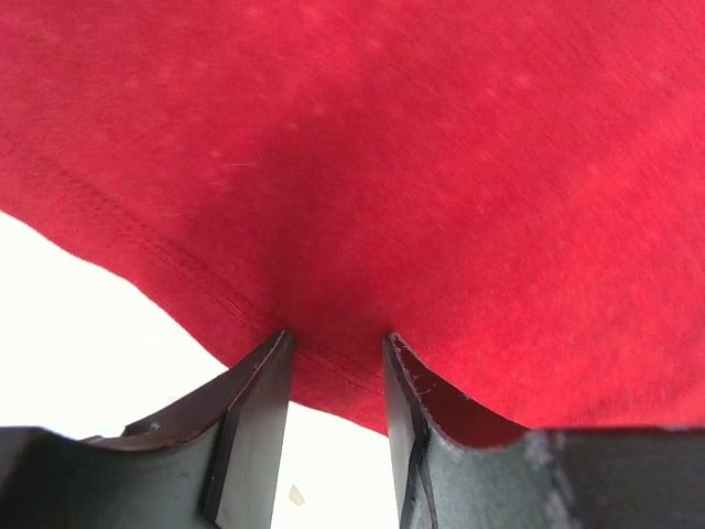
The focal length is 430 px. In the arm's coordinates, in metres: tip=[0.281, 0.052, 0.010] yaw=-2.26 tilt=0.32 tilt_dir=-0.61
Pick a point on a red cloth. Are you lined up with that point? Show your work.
Red cloth: pixel (474, 181)
Spot straight below the gripper: (335, 338)
Error right in the picture ≈ 0.041 m
Error up in the picture ≈ 0.054 m
Picture right, in the arm's axes = (cos(yaw), sin(yaw)) = (cos(-2.26), sin(-2.26)) = (-0.636, -0.772)
Picture up, in the arm's axes = (-sin(yaw), cos(yaw)) = (0.772, -0.636)
Move = error right × picture right + error up × picture up = 0.041 × (-0.636, -0.772) + 0.054 × (0.772, -0.636) = (0.016, -0.066) m
Target = tip + move = (0.281, 0.052) + (0.016, -0.066) = (0.297, -0.014) m
Length of the move = √(0.016² + (-0.066)²) = 0.068 m
Lined up (within 0.02 m)? 0.068 ≥ 0.02, so no
